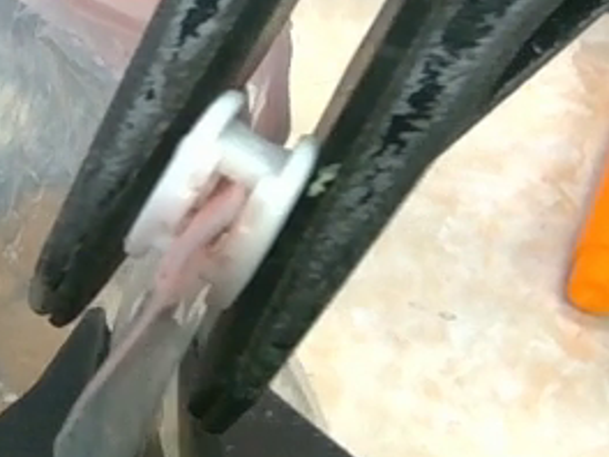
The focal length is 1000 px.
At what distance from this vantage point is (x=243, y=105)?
76 mm

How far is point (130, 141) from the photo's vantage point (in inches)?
3.06

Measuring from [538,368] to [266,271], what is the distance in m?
0.42

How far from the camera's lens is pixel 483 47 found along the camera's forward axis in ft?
0.25

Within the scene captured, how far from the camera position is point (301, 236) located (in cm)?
7.9

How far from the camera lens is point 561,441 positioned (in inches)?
17.91

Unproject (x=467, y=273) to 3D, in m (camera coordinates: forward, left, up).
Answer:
(0.516, -0.078, -0.022)

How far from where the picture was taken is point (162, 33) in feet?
0.25

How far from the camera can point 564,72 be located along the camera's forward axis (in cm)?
63.5

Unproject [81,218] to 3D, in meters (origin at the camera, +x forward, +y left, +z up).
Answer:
(0.080, 0.018, 0.001)

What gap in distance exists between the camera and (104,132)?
0.262 feet

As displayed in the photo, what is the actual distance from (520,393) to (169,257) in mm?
411

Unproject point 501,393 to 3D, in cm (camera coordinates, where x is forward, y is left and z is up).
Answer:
(46.8, -8.6, -7.4)

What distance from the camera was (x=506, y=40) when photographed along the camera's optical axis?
75 millimetres

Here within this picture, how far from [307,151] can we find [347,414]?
15.24 inches
